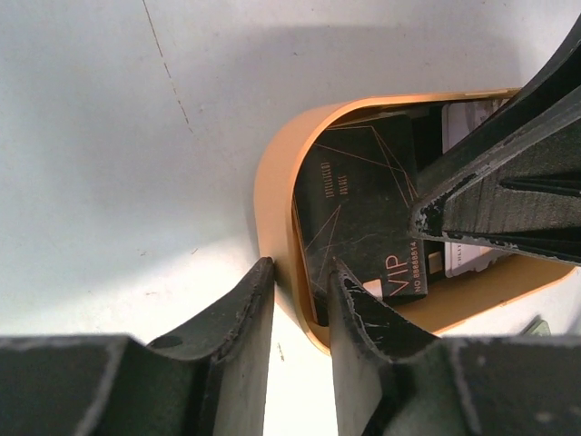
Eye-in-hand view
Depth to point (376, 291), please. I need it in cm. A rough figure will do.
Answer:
17 centimeters.
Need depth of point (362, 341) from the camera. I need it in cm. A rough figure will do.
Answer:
7 centimeters.
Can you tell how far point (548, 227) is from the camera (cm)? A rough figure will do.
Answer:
13 centimeters.
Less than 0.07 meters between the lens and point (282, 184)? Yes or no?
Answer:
No.
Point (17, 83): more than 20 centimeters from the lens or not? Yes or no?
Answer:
No.
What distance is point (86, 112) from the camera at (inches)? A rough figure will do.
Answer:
5 inches.
